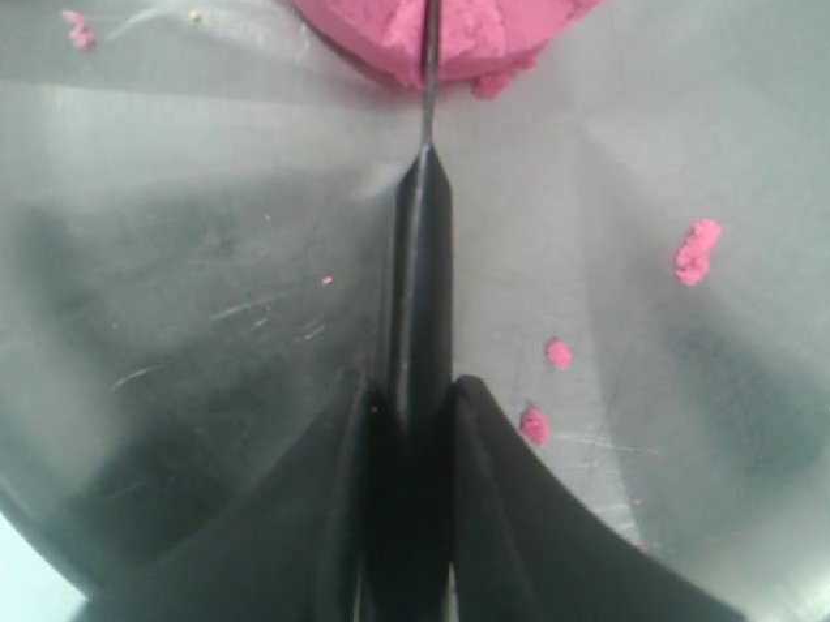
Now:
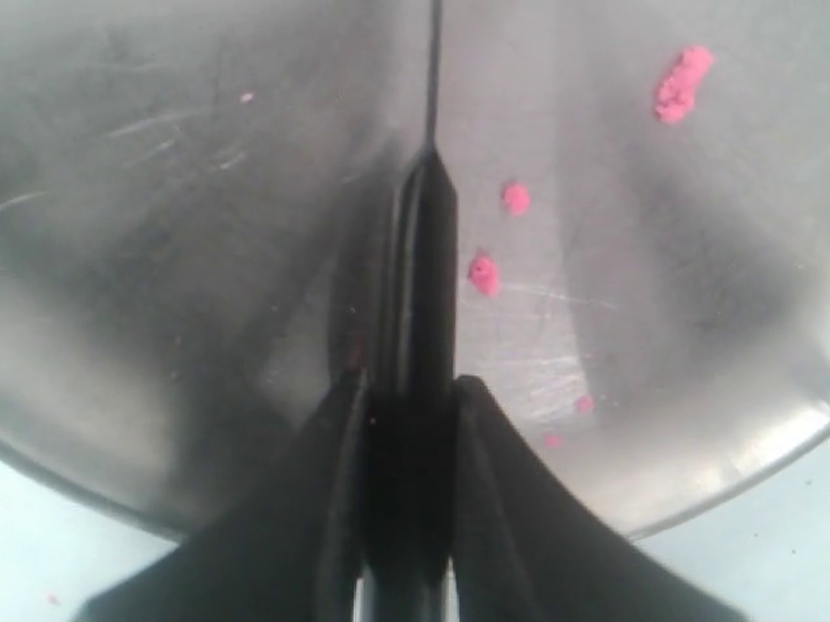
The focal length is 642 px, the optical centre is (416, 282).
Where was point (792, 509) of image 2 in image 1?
out of view
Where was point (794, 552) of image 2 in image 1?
out of view
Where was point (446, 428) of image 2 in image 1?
moved
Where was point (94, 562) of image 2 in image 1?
out of view
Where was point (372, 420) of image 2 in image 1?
on the gripper
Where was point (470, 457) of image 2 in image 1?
on the gripper
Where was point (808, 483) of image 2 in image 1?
out of view
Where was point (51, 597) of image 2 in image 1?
out of view
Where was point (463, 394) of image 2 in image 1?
on the gripper
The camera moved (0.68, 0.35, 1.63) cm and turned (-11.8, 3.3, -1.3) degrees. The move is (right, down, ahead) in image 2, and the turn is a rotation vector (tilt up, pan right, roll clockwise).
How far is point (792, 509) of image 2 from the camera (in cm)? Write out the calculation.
In image 1: out of view, so can't triangulate
Depth ≈ 17.9 cm
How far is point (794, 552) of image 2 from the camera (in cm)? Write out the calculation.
In image 1: out of view, so can't triangulate
Depth ≈ 18.4 cm
